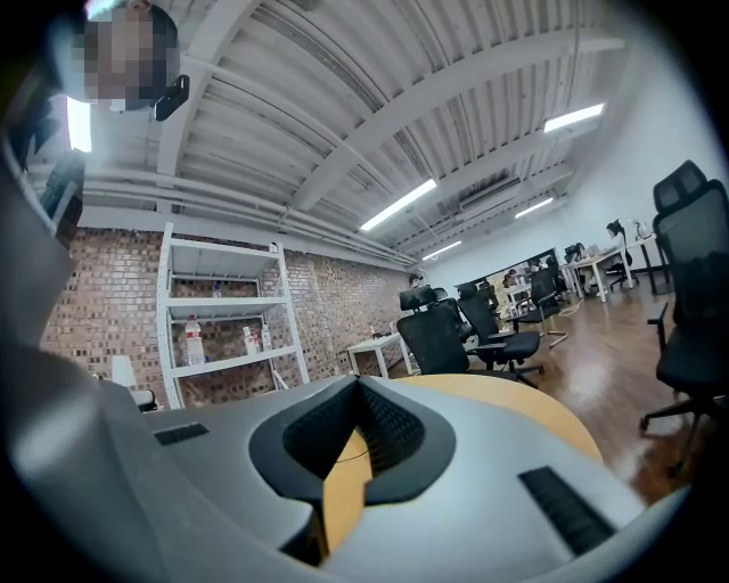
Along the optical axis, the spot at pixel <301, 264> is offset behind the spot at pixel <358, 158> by 0.90 metres.
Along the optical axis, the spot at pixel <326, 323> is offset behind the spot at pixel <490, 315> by 0.81 metres.
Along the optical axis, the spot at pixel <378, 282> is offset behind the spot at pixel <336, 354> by 1.53 metres.
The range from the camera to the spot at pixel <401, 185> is 2.44 metres.
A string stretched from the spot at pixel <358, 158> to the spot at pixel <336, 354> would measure 2.43 metres.
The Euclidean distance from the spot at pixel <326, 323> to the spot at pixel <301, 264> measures 0.93 metres.
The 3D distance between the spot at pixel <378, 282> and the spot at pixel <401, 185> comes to 2.09 metres.
